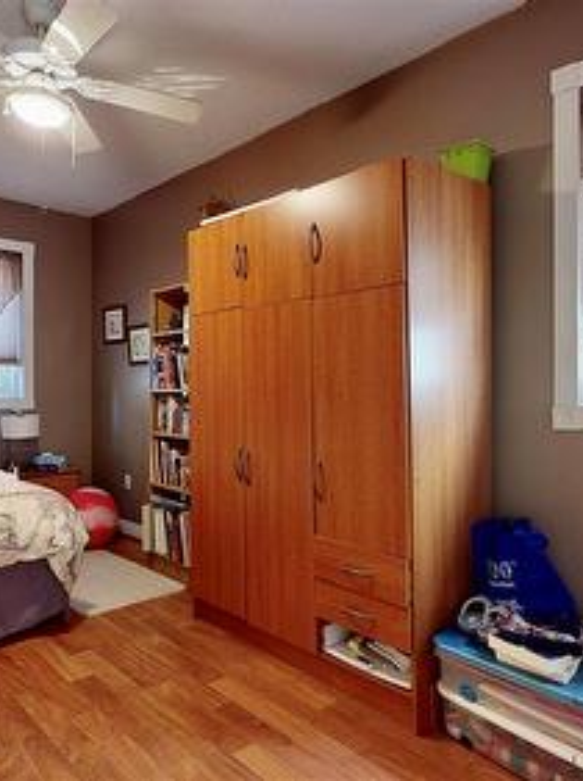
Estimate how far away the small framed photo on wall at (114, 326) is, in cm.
481.8
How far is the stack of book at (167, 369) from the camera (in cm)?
378.1
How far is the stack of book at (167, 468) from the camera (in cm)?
381.1
